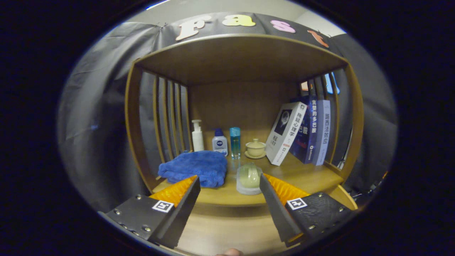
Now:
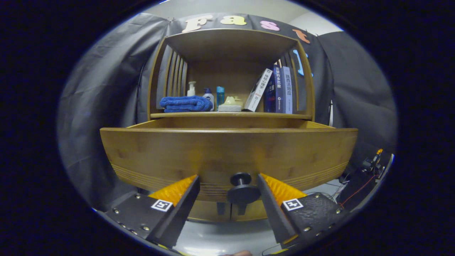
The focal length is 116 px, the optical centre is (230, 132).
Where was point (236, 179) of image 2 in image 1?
out of view
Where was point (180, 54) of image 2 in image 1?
[172, 78]
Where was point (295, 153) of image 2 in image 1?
out of view
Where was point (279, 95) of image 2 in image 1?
[312, 143]
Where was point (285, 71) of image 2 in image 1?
[325, 109]
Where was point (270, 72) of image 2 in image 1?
[304, 107]
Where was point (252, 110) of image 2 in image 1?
[277, 164]
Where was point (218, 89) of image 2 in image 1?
[232, 132]
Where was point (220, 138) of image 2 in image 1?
out of view
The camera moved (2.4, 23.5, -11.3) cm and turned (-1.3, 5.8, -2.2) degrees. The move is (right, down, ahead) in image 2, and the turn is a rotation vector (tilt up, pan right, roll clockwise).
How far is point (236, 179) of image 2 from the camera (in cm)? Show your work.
Same point in image 1: out of view, so can't triangulate
Depth ≈ 13.6 cm
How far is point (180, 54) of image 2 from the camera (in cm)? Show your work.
Same point in image 1: (172, 78)
Lens distortion: too large to triangulate
Depth ≈ 43.5 cm
